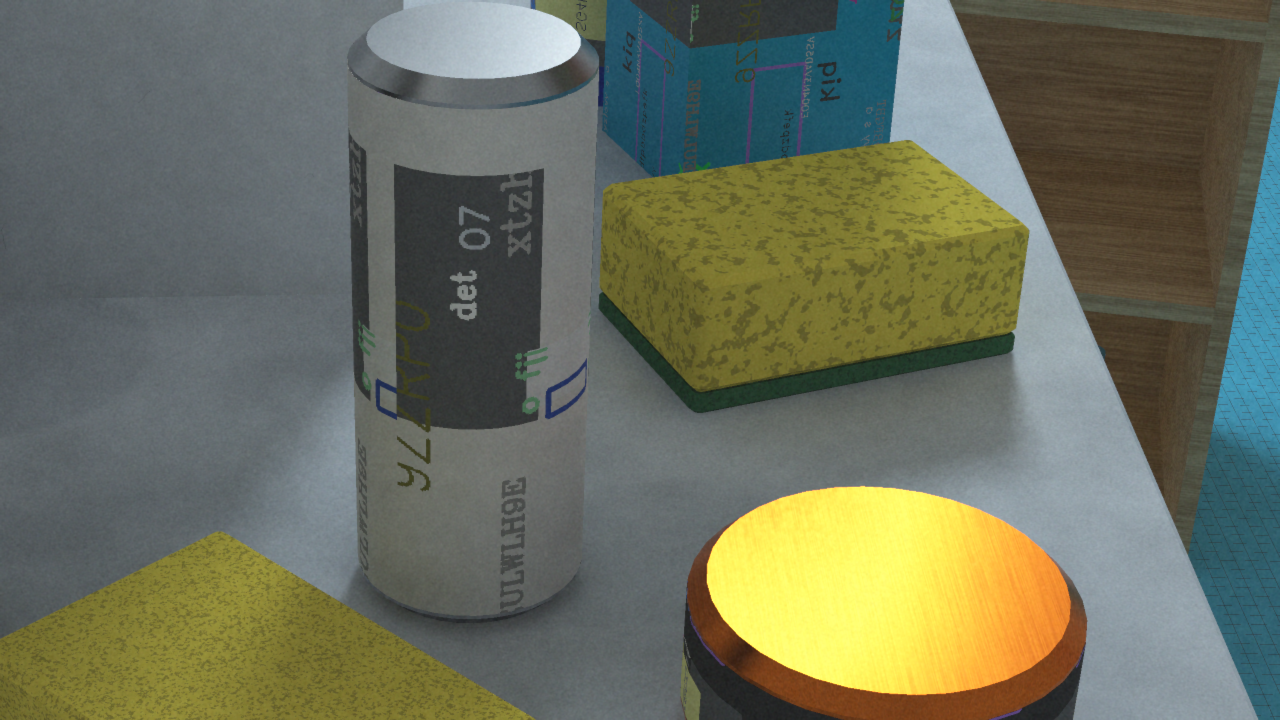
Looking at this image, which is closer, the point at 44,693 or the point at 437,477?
the point at 44,693

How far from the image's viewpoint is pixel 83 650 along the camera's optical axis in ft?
1.490

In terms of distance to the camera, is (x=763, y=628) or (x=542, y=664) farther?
(x=542, y=664)

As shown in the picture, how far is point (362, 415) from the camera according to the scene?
1.647 ft

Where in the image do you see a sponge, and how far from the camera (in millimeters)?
(808,272), 598 millimeters

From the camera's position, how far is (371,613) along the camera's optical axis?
51.9 centimetres

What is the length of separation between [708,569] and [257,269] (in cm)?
22.5

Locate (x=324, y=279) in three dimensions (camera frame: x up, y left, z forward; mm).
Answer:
(23, 92, 655)

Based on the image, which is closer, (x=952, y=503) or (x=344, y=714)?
(x=344, y=714)

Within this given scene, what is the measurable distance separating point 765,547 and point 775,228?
15.0 centimetres

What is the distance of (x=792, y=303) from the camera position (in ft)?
1.970

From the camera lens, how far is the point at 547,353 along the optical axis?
0.486 metres

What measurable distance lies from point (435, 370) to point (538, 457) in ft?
0.108

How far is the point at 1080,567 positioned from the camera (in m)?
0.548

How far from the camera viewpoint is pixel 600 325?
2.125 feet

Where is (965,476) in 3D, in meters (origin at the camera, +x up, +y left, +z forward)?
(-0.030, -0.084, 0.583)

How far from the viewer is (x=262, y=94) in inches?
24.61

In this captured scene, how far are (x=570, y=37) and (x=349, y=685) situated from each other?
143mm
